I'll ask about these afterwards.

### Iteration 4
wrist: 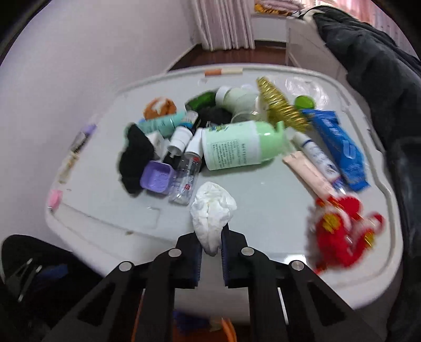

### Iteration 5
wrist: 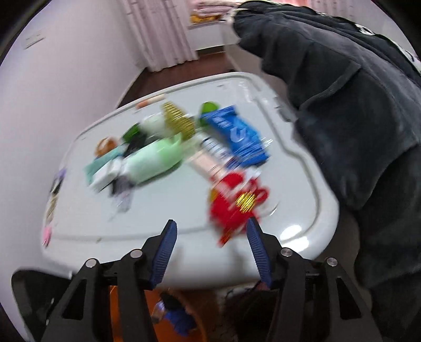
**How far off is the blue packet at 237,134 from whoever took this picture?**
8.4 inches

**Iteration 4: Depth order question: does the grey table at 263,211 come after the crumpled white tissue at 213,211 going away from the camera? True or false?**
True

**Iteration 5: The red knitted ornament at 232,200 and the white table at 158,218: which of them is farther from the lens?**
The white table

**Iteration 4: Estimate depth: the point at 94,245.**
6.5 inches

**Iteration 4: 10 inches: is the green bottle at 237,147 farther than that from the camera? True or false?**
False

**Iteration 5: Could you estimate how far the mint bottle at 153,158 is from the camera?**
8.4 inches

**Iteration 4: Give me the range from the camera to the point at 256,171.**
7.0 inches

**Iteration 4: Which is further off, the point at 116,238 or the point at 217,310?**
The point at 116,238

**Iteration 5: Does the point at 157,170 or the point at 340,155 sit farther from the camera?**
The point at 157,170

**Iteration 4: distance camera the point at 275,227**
5.7 inches

